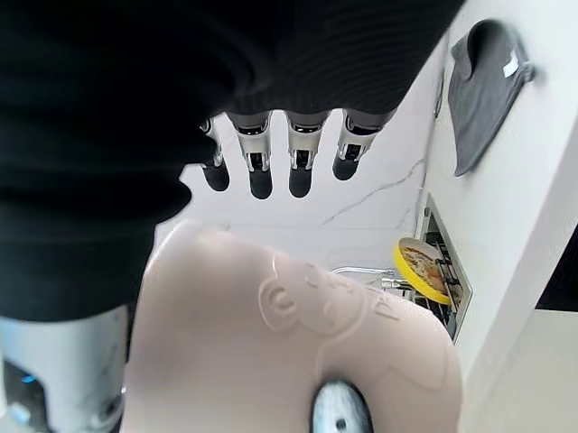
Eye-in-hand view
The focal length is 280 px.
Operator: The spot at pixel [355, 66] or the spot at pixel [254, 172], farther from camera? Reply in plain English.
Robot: The spot at pixel [254, 172] sits farther back.
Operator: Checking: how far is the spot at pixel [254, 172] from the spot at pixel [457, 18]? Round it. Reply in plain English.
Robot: The distance is about 74 centimetres.
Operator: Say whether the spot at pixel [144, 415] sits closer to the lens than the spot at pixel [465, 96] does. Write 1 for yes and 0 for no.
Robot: 1
